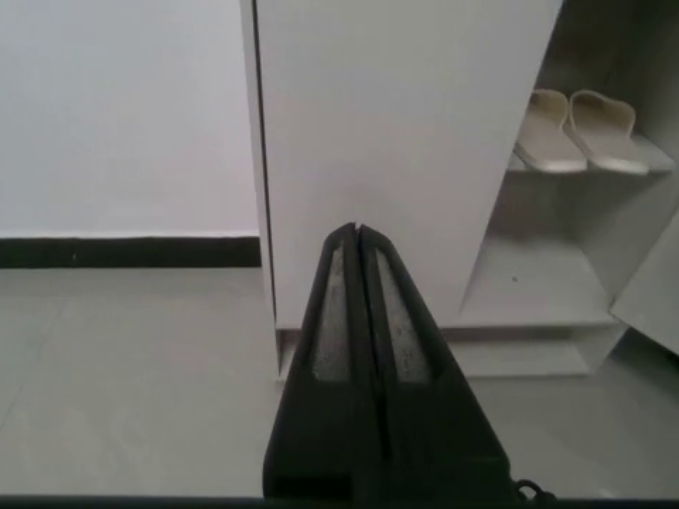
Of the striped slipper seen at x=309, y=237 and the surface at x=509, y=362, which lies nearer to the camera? Not in view
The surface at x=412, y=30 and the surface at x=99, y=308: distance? 669 millimetres
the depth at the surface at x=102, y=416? 630 millimetres
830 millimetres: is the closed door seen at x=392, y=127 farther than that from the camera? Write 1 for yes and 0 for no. 0
